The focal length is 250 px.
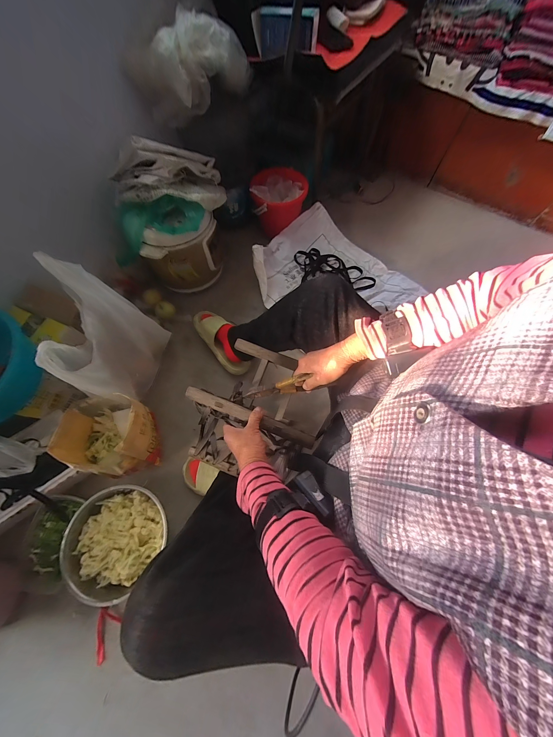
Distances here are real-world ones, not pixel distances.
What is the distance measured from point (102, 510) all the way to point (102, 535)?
5.8 centimetres

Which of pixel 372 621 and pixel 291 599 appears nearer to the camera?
pixel 372 621

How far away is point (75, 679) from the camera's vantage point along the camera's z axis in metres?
0.581

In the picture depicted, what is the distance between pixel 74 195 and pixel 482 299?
45.78 inches

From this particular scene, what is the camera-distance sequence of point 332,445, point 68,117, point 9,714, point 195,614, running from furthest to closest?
point 68,117, point 9,714, point 332,445, point 195,614

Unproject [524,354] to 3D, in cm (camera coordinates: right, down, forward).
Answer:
(16.5, -0.9, 16.4)

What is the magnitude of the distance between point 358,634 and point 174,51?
111.8 centimetres

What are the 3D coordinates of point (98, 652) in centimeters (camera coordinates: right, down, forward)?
(-42.8, 68.5, 59.5)

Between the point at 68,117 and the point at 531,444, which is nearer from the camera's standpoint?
the point at 531,444

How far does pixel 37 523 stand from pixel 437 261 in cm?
174.5

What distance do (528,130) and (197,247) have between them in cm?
126.8

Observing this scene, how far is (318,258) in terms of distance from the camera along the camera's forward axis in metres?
1.002

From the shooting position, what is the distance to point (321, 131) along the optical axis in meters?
0.878

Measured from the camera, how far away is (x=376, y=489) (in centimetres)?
20.4

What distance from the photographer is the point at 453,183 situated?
1.142m

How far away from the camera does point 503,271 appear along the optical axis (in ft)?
1.038

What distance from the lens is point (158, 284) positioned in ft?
3.133

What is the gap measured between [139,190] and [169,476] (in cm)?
82.2

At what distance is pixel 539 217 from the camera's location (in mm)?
1069

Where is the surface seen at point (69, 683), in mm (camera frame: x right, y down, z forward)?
(-485, 737, 578)

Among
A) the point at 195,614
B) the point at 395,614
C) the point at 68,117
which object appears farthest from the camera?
the point at 68,117

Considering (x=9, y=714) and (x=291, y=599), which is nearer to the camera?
(x=291, y=599)

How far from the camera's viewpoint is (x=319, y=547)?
0.273 m
